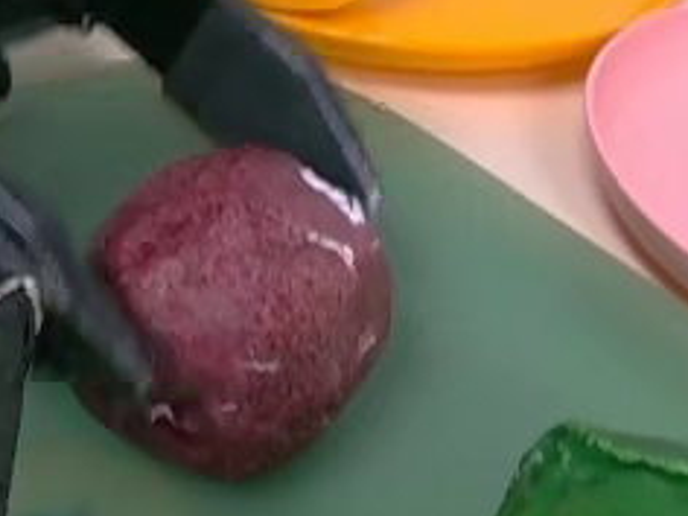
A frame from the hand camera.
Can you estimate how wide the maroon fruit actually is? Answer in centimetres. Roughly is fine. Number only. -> 5
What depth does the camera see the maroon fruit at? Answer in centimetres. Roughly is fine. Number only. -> 20
